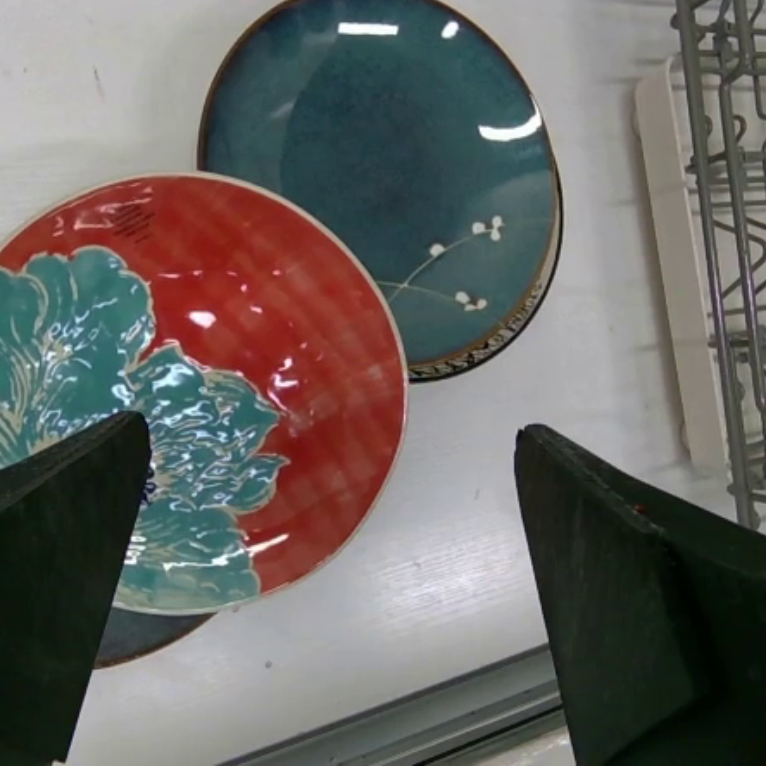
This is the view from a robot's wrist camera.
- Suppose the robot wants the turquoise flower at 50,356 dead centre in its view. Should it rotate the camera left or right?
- Left
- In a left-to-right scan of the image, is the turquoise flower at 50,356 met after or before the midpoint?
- Before
